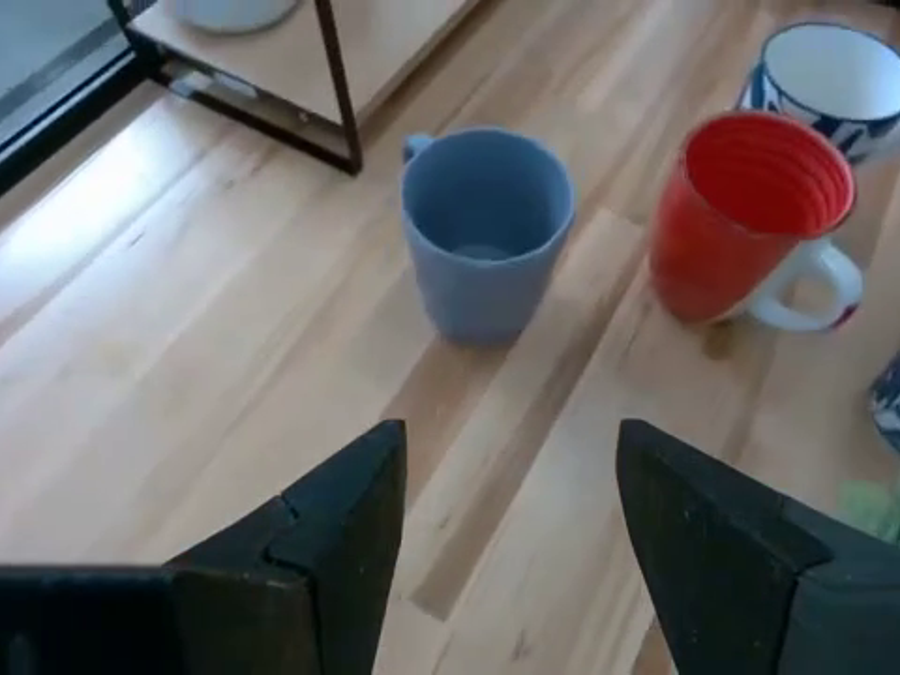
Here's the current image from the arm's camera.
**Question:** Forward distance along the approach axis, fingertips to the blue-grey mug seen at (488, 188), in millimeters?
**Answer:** 260 millimeters or so.

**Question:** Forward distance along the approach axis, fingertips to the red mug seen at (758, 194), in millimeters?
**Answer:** 256 millimeters or so.

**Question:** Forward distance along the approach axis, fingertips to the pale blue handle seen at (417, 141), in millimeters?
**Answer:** 257 millimeters or so.

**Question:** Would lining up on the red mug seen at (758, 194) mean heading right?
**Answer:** yes

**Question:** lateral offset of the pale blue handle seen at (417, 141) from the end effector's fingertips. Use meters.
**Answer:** I'd say 0.038 meters to the left.

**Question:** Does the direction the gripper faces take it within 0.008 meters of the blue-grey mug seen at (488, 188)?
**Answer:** no

